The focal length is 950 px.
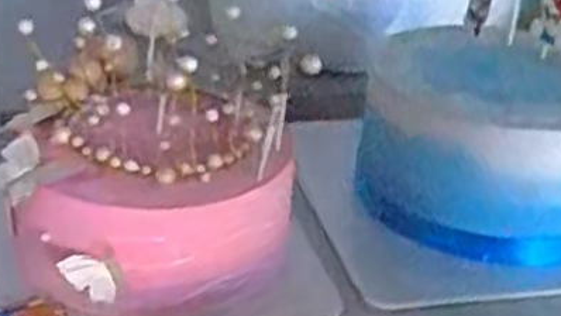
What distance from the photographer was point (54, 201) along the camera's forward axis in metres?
0.552

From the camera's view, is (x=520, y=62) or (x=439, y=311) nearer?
(x=439, y=311)

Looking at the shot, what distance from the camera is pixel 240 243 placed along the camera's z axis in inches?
22.59

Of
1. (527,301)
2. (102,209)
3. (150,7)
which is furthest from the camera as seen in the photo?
(150,7)

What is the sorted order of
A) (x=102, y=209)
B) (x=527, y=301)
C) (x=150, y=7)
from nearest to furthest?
(x=102, y=209) < (x=527, y=301) < (x=150, y=7)

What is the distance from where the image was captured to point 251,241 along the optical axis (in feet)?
1.896

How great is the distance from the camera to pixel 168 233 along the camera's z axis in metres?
0.558

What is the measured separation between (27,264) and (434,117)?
31.7cm

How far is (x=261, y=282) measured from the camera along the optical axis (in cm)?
59.8

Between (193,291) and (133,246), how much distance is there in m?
0.047

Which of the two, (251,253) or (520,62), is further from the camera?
(520,62)

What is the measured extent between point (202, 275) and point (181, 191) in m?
0.052

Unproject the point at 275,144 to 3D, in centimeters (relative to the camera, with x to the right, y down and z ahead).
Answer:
(-0.3, -0.8, 58.7)

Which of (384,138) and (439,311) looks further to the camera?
(384,138)

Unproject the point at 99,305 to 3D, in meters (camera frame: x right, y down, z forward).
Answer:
(-0.105, 0.086, 0.555)

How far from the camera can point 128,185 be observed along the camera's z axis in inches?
21.97

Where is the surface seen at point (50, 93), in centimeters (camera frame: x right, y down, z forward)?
(-15.5, -4.3, 63.6)

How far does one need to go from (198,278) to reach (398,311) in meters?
0.128

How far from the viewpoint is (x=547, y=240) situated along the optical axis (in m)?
0.659

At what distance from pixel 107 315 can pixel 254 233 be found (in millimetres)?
99

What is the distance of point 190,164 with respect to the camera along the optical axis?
56.9 centimetres

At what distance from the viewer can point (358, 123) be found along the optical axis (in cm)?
78.9

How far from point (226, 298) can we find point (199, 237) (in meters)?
0.048
